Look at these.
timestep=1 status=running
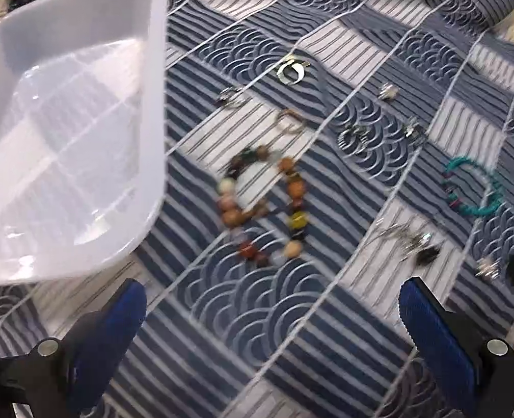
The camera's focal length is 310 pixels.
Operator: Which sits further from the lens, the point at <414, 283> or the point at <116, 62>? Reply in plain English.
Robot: I'd go with the point at <116, 62>.
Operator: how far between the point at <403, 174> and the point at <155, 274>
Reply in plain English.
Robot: They're about 18.9cm apart.
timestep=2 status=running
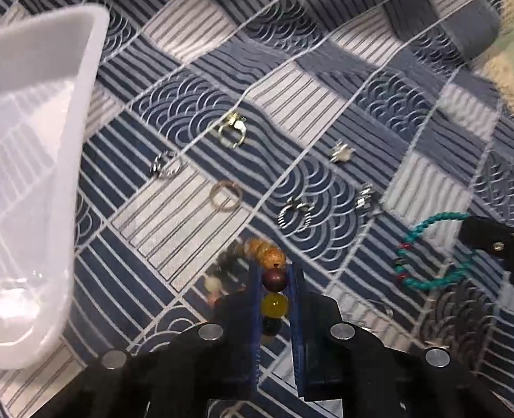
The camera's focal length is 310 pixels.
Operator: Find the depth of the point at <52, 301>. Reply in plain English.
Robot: Maybe 11.2cm.
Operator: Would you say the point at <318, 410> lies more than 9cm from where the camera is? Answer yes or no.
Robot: yes
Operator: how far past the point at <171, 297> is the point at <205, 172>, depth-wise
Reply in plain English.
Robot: Around 4.1cm, I think.
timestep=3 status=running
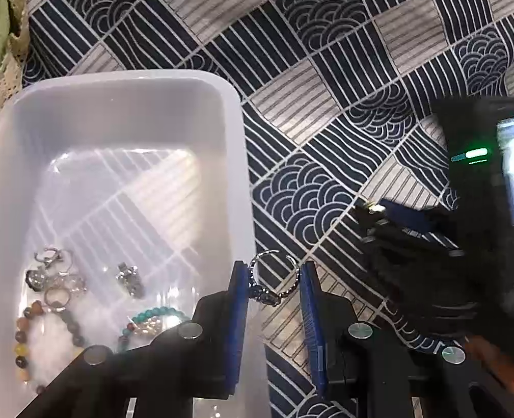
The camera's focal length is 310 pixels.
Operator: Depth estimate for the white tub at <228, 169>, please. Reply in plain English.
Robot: 19.6cm or so.
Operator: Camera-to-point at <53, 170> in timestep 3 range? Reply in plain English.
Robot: 25.1cm from the camera.
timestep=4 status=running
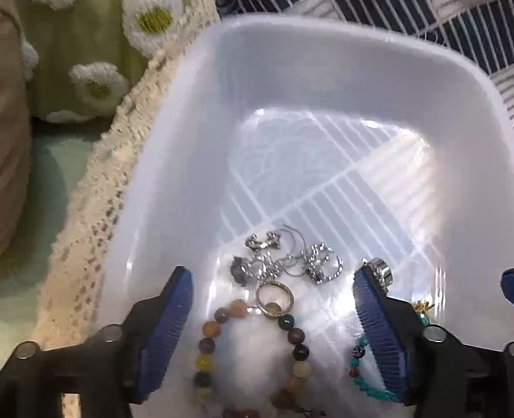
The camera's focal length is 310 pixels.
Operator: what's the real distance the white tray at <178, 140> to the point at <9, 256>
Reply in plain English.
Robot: About 18.1cm.
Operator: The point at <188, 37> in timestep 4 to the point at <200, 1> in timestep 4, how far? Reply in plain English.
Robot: Around 2.8cm, point to point.
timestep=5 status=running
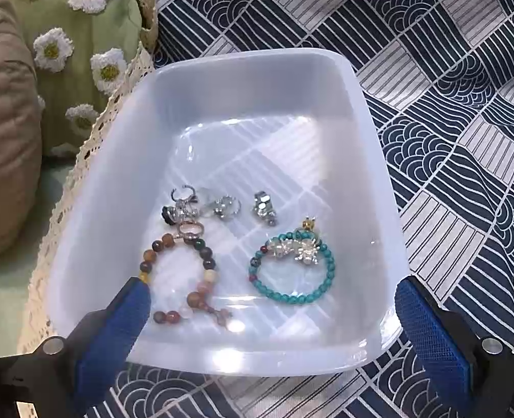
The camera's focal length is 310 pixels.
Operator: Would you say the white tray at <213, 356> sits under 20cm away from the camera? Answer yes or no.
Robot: yes
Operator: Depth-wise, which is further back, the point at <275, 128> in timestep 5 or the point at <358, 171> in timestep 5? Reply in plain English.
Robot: The point at <275, 128> in timestep 5 is farther.
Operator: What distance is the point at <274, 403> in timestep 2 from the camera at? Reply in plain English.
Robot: It's about 16.4cm away.
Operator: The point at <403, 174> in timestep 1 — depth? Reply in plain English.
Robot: Somewhere near 21.9cm.
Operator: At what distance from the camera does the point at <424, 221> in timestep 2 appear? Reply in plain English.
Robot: Approximately 23.1cm.
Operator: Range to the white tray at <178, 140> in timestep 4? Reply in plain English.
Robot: The white tray at <178, 140> in timestep 4 sits about 15.1cm away.
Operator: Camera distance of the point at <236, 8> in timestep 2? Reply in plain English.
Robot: Estimated at 27.9cm.
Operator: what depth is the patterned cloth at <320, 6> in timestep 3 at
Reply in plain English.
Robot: The patterned cloth at <320, 6> in timestep 3 sits about 23.7cm away.
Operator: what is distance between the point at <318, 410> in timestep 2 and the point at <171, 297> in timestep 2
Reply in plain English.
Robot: Roughly 11.7cm.
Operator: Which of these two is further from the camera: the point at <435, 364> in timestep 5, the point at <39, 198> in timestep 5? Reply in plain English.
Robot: I'd go with the point at <39, 198> in timestep 5.
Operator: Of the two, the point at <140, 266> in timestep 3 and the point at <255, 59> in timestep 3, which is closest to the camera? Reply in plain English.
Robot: The point at <140, 266> in timestep 3, I think.
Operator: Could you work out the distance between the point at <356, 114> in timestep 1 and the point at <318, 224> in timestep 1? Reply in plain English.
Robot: Roughly 10.5cm.
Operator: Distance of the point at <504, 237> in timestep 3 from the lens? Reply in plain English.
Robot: 8.7cm, roughly.
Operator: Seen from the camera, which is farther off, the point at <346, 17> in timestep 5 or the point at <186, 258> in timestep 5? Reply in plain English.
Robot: The point at <346, 17> in timestep 5 is more distant.
